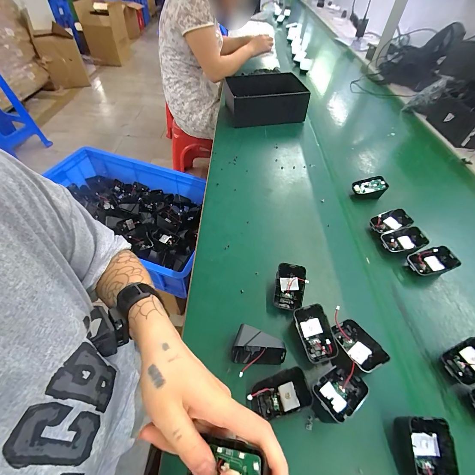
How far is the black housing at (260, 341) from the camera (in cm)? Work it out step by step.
Edges: (231, 349), (286, 349)
True size ≈ 7.5 cm
Apparent size = 286 - 231 = 55 px
Focal length ≈ 240 px
Distance = focal length × true size / apparent size = 240 × 7.5 / 55 = 32.7 cm
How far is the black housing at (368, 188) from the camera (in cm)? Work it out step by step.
Edges: (353, 193), (388, 184)
True size ≈ 8.1 cm
Apparent size = √((388 - 353)² + (193 - 184)²) = 36 px
Distance = focal length × true size / apparent size = 240 × 8.1 / 36 = 54.0 cm
